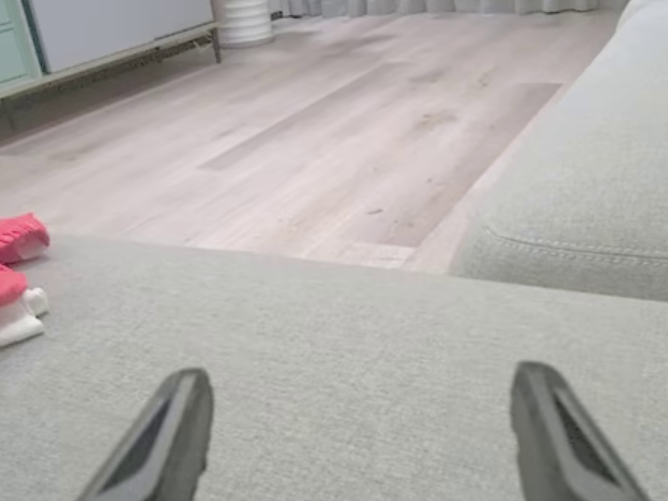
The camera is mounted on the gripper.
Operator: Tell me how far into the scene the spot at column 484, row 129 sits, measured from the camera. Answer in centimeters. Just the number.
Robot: 194
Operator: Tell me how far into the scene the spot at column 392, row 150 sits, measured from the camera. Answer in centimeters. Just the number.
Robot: 187
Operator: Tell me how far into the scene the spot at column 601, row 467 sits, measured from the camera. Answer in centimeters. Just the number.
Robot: 8
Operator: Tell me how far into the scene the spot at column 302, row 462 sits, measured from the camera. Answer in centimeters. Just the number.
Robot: 27
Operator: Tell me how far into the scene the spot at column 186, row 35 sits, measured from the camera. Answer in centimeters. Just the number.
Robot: 295
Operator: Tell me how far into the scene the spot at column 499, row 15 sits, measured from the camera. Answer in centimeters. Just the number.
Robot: 353
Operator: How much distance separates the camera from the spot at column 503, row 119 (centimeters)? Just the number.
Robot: 202
